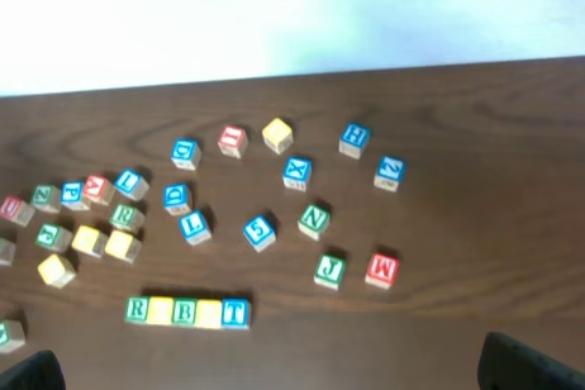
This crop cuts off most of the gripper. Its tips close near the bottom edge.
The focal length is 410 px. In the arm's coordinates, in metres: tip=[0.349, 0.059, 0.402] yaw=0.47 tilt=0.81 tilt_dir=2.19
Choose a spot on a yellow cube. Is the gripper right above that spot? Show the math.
Yellow cube: pixel (208, 305)
Spot straight below the gripper: (315, 385)
Error right in the image ≈ -0.122 m
Error up in the image ≈ 0.088 m
Image right, in the arm's axes = (cos(yaw), sin(yaw)) = (cos(0.47), sin(0.47)) = (0.892, 0.453)
Image up, in the arm's axes = (-sin(yaw), cos(yaw)) = (-0.453, 0.892)
Move = error right · image right + error up · image up = -0.122 · (0.892, 0.453) + 0.088 · (-0.453, 0.892) = (-0.149, 0.023) m
Goal = tip + move = (0.349, 0.059) + (-0.149, 0.023) = (0.200, 0.082) m
Distance to move = √((-0.149)² + 0.023²) = 0.151 m
Lined up (within 0.02 m)? 0.151 ≥ 0.02, so no
